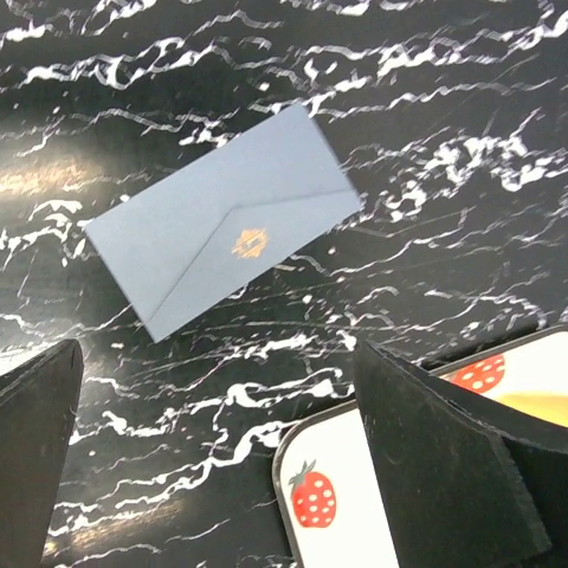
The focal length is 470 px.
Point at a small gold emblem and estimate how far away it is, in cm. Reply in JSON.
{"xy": [250, 243], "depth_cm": 39.3}
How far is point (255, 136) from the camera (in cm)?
39.7
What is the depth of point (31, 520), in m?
0.108
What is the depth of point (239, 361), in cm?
39.1
